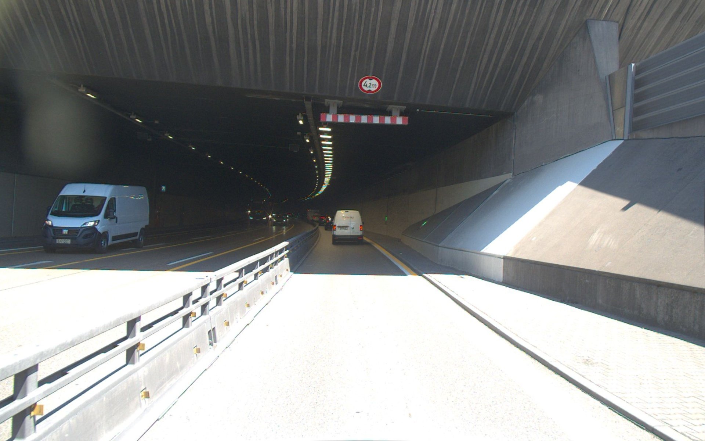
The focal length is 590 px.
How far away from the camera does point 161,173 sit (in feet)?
175

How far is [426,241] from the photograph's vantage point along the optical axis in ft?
78.3

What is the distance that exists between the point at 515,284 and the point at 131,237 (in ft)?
52.8

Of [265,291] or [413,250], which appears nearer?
[265,291]

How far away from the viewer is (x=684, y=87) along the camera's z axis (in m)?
12.8

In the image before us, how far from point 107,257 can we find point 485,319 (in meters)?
15.4

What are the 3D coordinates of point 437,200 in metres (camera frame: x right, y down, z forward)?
(4.14, -0.80, 30.96)

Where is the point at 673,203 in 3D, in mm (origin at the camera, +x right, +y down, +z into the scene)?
(5636, -224, 10585)

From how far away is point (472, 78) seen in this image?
18.6 m

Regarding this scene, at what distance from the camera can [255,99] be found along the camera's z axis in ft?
67.2

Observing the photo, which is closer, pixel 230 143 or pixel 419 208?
pixel 230 143

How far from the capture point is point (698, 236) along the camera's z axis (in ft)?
30.3

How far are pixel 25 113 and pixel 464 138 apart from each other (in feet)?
63.9

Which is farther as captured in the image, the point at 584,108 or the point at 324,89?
the point at 324,89

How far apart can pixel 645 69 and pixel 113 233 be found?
1811cm

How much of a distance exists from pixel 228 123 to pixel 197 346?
2153 centimetres

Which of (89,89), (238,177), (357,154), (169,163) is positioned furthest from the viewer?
(238,177)

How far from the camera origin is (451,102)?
63.4 ft

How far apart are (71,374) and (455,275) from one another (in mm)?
12973

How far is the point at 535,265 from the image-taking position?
13.1 meters

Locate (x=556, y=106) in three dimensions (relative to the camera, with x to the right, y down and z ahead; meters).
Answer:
(5.96, -3.17, 17.84)

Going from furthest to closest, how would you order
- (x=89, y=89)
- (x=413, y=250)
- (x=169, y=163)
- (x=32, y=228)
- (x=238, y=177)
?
(x=238, y=177) → (x=169, y=163) → (x=32, y=228) → (x=413, y=250) → (x=89, y=89)

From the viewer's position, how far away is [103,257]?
67.0 ft
